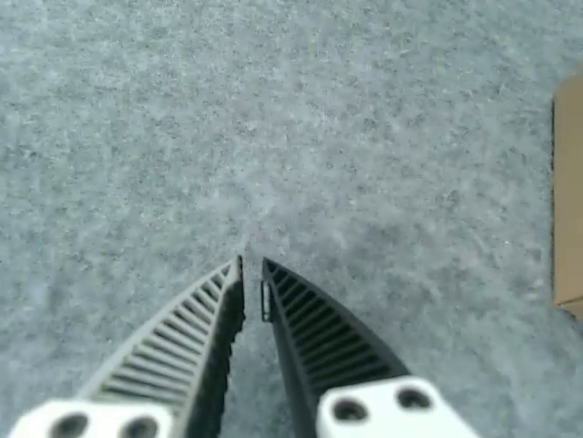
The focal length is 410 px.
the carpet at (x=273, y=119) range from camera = 20.7 cm
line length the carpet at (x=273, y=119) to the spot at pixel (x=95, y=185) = 8.9 cm
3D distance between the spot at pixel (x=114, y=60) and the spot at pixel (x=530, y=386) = 24.8 cm
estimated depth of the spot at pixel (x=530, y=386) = 18.9 cm
